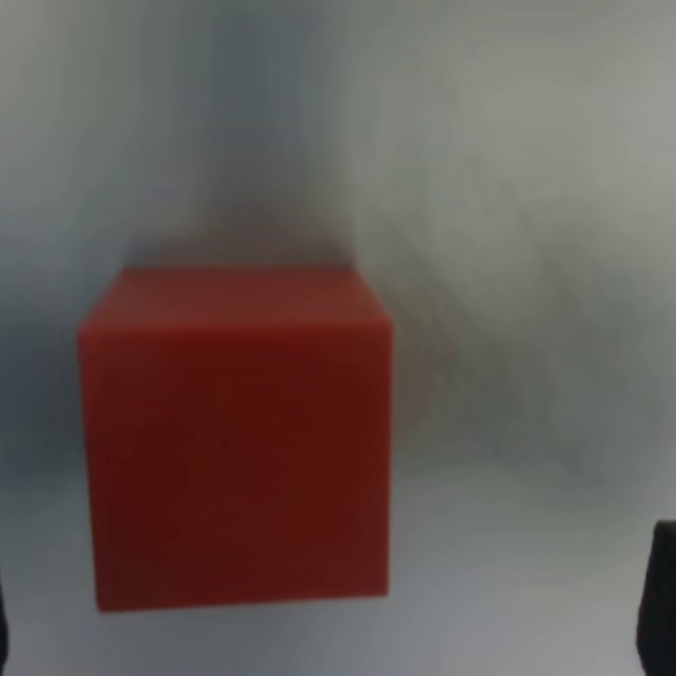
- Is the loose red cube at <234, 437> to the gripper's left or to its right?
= left
